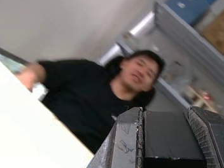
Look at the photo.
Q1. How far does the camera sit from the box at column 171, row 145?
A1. 71 millimetres

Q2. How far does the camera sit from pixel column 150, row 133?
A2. 78 millimetres

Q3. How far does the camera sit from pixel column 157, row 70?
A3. 1074 millimetres

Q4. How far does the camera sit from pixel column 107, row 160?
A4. 66 millimetres

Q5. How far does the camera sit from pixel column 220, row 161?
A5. 60 millimetres

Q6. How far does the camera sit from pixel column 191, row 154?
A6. 68 millimetres

